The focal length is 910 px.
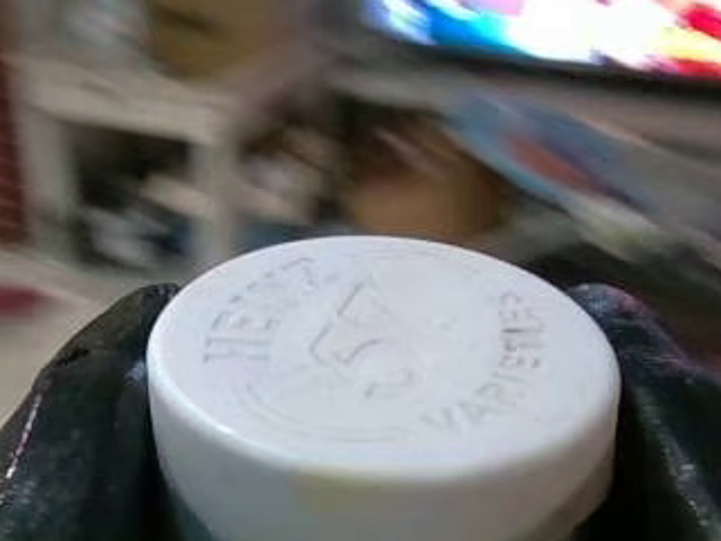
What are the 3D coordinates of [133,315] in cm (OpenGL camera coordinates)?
(-2.1, -0.4, -8.1)

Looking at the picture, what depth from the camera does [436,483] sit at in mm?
59

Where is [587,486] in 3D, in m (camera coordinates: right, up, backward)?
(0.016, -0.016, -0.067)

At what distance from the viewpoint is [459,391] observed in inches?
2.65

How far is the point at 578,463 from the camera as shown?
65 mm

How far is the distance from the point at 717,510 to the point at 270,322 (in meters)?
0.04

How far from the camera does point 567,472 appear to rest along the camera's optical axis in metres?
0.07

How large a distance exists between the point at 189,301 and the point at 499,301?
1.06 inches

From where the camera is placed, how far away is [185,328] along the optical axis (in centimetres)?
7.4

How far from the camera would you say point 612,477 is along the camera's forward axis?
0.07m

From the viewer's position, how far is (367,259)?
0.09m

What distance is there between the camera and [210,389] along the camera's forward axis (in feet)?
0.22

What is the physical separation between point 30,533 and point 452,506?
27 millimetres

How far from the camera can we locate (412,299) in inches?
3.19

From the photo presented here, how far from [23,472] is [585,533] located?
0.04 meters

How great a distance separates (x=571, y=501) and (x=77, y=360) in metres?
0.04

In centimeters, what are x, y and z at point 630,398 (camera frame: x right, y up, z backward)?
(2.1, -1.0, -7.2)
